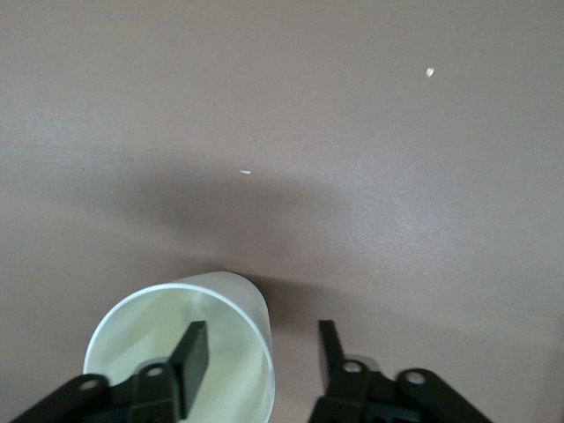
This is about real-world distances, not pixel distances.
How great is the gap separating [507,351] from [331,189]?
0.473ft

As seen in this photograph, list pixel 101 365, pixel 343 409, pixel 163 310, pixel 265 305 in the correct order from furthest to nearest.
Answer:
pixel 265 305 → pixel 163 310 → pixel 101 365 → pixel 343 409

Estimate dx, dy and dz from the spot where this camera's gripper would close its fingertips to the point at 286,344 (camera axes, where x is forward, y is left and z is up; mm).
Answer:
(46, -12, -21)

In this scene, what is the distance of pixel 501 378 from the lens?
0.669 feet

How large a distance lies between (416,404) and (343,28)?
0.199 m

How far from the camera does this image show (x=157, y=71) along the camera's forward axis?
211 millimetres

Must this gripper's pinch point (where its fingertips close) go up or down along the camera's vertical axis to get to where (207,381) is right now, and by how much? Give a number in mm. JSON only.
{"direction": "down", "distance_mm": 32}

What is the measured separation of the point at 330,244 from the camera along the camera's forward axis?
0.208 m

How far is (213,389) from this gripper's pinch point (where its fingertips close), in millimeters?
44

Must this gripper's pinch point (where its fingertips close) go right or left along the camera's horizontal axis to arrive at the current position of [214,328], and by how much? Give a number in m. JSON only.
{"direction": "left", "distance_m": 0.031}

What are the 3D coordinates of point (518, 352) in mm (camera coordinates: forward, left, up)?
(203, -141, -84)

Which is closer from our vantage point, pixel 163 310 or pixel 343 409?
pixel 343 409

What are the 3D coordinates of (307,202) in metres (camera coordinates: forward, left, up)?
(0.208, -0.014, 0.006)

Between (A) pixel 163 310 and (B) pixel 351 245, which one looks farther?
(B) pixel 351 245

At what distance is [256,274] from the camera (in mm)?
210

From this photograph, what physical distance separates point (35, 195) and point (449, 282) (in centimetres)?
26.4

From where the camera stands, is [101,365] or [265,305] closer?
[101,365]

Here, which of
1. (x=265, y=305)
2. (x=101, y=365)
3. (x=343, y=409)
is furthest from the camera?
(x=265, y=305)

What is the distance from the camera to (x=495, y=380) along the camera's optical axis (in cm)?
20.4

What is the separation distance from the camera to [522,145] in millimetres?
201

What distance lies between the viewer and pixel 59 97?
0.701 feet

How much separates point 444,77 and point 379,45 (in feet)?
0.143

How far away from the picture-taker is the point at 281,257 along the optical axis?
8.23 inches

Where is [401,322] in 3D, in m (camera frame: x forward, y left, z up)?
(0.206, -0.071, -0.066)

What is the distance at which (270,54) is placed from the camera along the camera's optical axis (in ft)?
0.680

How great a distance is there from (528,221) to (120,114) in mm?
258

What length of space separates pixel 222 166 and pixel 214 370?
0.119 meters
